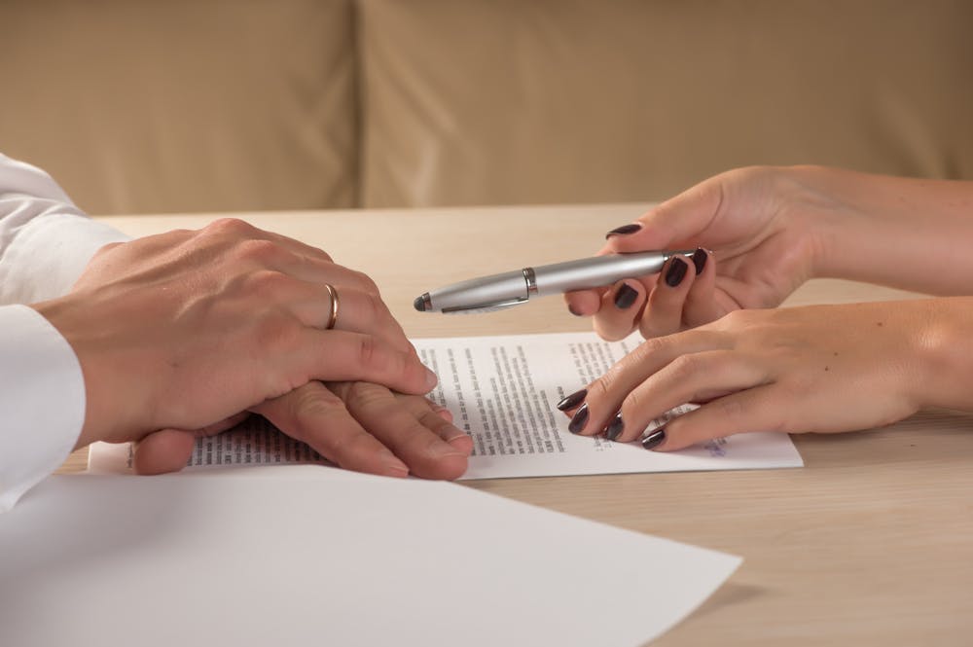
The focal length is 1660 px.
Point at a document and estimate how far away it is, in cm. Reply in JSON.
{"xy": [507, 415], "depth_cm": 68.1}
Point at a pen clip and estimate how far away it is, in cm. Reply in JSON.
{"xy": [485, 306], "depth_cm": 74.5}
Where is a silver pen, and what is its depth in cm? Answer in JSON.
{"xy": [541, 281], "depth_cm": 74.6}
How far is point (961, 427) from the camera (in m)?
0.680
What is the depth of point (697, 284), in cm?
75.7
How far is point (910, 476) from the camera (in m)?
0.641
